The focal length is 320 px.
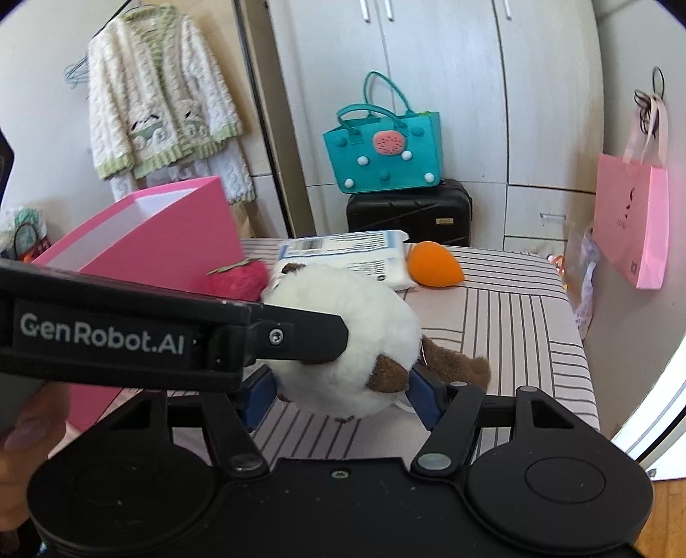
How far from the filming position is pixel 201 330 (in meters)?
0.073

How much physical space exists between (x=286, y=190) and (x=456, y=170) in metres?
0.671

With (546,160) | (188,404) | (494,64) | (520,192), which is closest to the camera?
(188,404)

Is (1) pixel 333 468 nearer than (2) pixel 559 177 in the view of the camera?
Yes

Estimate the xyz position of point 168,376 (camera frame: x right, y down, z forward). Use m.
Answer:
(-0.040, 0.018, 0.065)

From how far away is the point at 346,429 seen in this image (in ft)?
0.592

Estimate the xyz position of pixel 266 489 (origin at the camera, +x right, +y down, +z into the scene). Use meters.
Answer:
(-0.014, 0.037, 0.053)

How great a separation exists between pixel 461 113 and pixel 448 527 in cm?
98.2

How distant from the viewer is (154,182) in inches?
50.88

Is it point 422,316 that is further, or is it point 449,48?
point 449,48

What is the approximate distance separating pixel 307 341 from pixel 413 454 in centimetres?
10.0

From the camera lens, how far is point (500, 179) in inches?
33.35

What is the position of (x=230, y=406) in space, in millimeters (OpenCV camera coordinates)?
(-32, 32, 86)

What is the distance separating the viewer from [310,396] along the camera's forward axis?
0.449ft

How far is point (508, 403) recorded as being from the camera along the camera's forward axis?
3.37 inches

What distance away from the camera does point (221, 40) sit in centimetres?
86.2

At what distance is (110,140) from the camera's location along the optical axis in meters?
0.678

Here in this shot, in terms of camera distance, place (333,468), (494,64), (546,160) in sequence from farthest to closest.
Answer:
1. (546,160)
2. (494,64)
3. (333,468)

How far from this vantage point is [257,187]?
1248mm

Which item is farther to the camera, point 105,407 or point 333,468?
point 105,407

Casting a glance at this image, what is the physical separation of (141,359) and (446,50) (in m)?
0.986

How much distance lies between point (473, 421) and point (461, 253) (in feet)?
0.869

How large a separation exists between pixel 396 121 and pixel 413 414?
723mm
